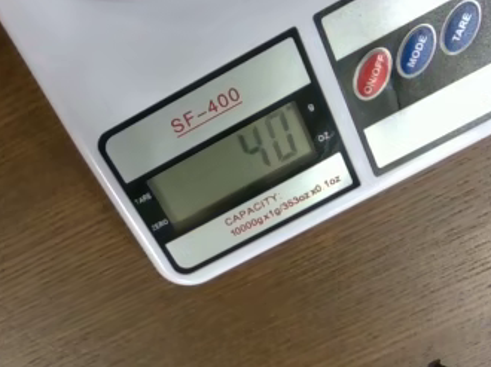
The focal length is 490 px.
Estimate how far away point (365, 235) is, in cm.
18.3
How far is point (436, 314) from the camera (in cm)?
19.3
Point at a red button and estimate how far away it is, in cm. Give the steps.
Location: (371, 75)
Edge pixels: (372, 51), (372, 98)
Size in the image = 98 - 51 = 47 px
Physical size ~ 1.4 cm
Distance from the camera = focal length * physical size / size in the image = 490 * 1.4 / 47 = 14.6 cm
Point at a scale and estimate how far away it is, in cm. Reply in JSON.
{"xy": [265, 76], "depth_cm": 14.4}
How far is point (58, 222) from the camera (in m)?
0.177
